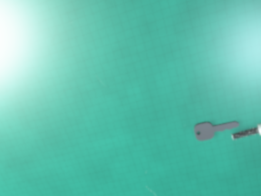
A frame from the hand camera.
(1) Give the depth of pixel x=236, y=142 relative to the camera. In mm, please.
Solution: Approximately 370 millimetres.
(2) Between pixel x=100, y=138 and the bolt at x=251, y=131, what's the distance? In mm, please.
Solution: Approximately 161 millimetres.
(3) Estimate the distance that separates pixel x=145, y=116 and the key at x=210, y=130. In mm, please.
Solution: Approximately 70 millimetres.
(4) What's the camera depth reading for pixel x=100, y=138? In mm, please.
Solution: Approximately 391 millimetres.
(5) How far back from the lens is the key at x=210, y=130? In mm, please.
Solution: Approximately 367 millimetres.
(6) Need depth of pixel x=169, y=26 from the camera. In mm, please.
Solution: Approximately 344 millimetres.
